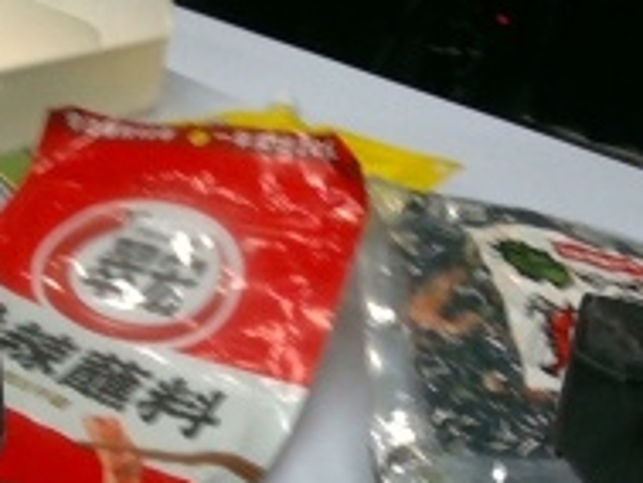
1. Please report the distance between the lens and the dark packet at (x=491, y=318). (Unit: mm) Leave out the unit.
258
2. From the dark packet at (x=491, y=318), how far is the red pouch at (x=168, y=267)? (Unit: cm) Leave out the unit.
11.7
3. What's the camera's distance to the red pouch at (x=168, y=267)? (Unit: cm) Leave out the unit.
27.8
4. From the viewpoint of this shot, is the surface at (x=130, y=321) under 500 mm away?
yes
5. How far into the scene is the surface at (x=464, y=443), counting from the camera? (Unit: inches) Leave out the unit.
8.6
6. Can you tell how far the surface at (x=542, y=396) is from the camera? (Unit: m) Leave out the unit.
0.235
